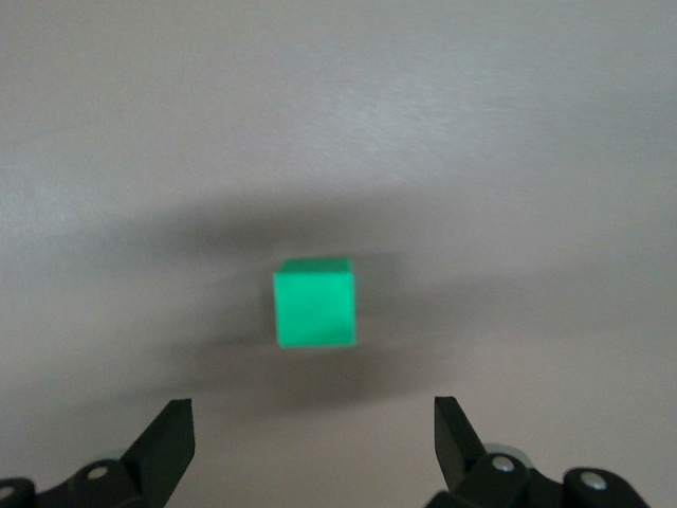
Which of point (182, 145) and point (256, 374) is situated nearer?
point (182, 145)

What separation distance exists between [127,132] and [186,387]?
139 mm

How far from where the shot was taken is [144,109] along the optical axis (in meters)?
0.20

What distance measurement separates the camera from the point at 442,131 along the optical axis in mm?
201

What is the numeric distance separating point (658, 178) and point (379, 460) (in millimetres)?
213

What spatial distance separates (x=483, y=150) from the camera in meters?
0.20

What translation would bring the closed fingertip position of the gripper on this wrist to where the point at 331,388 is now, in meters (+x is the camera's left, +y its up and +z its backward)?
(-0.005, -0.015, -0.065)

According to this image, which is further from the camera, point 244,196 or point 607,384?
point 607,384

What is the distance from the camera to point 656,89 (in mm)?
196

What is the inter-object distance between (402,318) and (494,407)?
0.08 metres

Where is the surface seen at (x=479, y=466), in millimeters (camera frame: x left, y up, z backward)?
(-35, -54, -104)

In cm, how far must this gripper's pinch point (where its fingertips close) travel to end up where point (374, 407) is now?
7.8

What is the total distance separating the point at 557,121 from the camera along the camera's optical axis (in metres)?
0.20

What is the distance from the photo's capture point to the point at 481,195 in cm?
20.7

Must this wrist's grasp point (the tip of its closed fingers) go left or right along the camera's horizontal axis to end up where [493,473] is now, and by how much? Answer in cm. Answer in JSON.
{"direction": "right", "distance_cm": 4.8}

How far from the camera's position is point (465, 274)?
21.5 centimetres

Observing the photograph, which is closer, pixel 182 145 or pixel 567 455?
pixel 182 145

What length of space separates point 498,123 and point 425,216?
57mm

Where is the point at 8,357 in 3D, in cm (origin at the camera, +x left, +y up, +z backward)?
(18.4, -5.6, -22.5)

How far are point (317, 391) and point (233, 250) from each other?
9.1 centimetres

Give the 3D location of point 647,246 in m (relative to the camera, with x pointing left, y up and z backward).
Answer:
(-0.160, 0.005, -0.212)

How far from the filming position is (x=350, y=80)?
0.20 metres

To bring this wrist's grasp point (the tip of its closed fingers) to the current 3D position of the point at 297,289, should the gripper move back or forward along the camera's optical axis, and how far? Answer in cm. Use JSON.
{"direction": "forward", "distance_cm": 2.2}

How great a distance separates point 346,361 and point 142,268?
4.72 inches

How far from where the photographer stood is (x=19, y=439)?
23.5 centimetres
